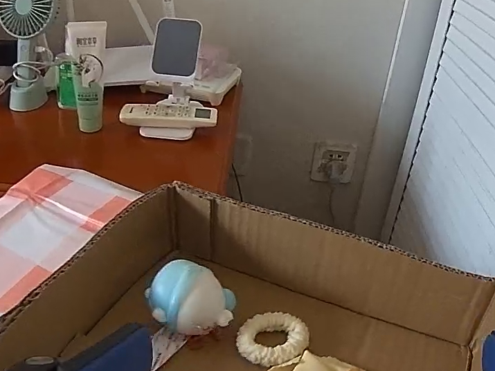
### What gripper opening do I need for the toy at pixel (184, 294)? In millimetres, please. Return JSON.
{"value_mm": 49}

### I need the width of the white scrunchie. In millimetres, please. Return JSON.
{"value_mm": 45}

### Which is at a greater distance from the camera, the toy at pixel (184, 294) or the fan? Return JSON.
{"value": "fan"}

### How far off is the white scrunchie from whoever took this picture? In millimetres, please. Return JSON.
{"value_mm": 327}

